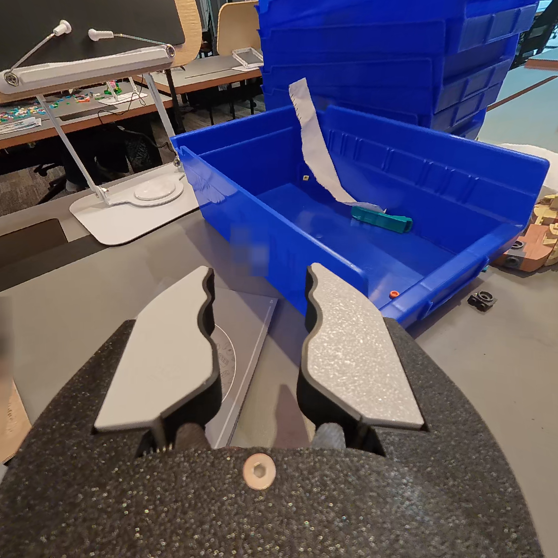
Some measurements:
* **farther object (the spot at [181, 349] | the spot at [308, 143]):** spot at [308, 143]
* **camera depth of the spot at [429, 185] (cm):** 30.3
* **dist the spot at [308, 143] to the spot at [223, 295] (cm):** 25.4
